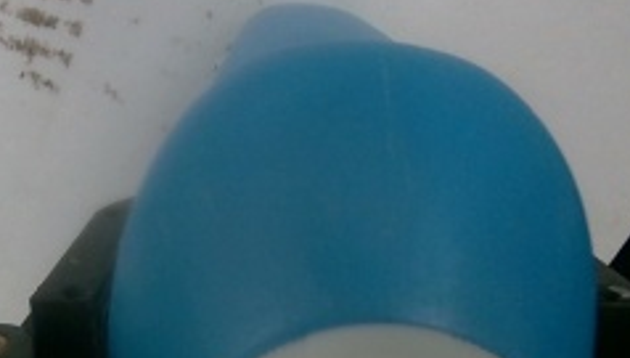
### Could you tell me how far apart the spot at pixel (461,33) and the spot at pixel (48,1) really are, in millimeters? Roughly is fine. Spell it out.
one hundred forty-seven millimetres

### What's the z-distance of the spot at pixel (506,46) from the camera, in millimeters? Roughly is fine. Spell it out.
two hundred fifteen millimetres

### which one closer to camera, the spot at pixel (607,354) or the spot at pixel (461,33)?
the spot at pixel (607,354)

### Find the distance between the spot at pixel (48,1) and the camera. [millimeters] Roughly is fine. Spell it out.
one hundred ninety-seven millimetres

